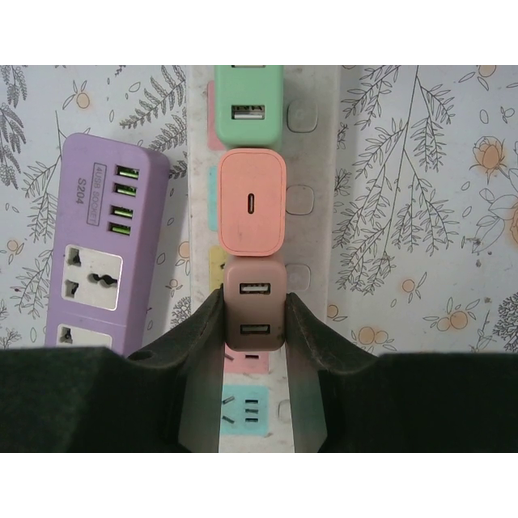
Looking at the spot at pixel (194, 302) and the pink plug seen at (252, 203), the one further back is the spot at pixel (194, 302).
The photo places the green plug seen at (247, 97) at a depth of 117 millimeters.
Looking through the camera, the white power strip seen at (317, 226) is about 171 millimeters away.
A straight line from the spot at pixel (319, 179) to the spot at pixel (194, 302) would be 97 millimeters long.
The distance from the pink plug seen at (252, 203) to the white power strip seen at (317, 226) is 56 millimeters.
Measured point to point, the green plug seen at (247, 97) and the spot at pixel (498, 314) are 209 millimeters apart.
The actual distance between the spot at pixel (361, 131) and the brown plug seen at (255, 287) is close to 122 millimeters.
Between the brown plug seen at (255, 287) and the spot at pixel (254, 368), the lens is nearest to the brown plug seen at (255, 287).
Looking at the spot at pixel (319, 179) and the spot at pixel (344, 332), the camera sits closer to the spot at pixel (319, 179).
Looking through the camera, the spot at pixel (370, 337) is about 215 millimeters away.
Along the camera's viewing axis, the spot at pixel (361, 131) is 189 millimeters out.
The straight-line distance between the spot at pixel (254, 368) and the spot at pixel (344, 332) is 67 millimeters.
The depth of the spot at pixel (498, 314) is 208 millimeters.
